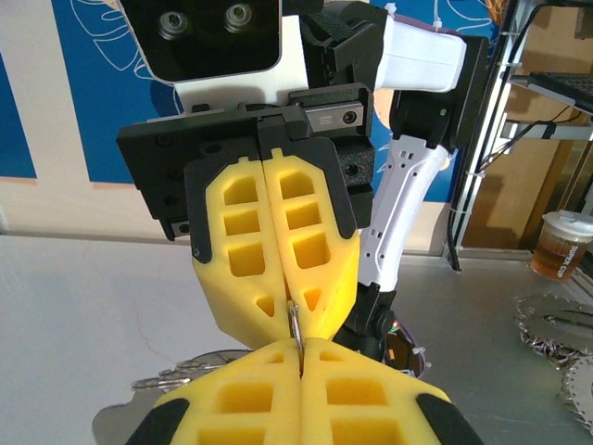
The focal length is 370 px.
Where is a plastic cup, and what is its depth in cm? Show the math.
Pixel: (562, 243)
Endpoints: (554, 278), (572, 212)
Size in the image = sqrt((572 - 554)^2 + (278 - 212)^2) = 68 px
Real size ≈ 14.2 cm
Depth = focal length * real size / size in the image = 370 * 14.2 / 68 = 77.3 cm
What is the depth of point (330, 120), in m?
0.151
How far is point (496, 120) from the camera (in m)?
0.662
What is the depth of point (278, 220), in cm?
11.2
